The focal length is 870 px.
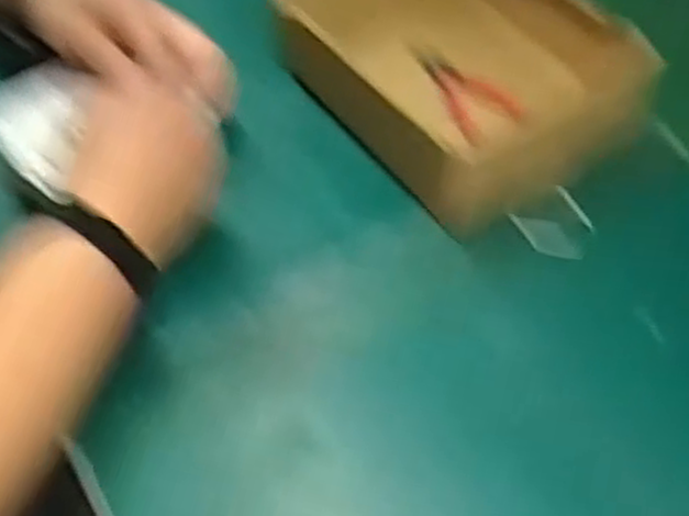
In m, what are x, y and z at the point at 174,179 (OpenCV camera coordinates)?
(-0.100, -0.046, 0.512)

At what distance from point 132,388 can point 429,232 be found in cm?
20.3

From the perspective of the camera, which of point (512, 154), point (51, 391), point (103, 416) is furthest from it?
point (512, 154)

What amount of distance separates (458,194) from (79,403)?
263mm

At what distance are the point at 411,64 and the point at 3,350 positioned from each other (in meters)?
0.378

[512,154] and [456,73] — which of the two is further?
[456,73]

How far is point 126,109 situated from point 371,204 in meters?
0.162

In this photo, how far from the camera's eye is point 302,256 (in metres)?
0.535

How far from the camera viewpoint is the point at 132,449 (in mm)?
488

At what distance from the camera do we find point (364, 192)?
1.869ft

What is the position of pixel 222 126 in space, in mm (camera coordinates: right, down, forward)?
(-83, -90, 597)

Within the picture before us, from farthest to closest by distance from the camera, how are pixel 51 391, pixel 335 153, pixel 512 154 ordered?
pixel 335 153 > pixel 512 154 > pixel 51 391

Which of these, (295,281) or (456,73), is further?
(456,73)

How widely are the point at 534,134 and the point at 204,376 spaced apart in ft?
0.821

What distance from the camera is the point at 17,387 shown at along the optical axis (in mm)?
377

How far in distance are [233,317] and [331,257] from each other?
0.232ft

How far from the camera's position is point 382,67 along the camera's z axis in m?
0.640

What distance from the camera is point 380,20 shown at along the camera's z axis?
0.649 metres

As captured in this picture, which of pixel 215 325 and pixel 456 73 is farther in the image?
pixel 456 73

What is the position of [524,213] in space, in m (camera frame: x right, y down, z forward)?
(0.117, -0.029, 0.562)

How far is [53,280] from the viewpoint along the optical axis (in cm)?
40.1

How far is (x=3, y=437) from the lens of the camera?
1.216ft

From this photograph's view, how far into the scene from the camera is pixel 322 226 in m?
0.549
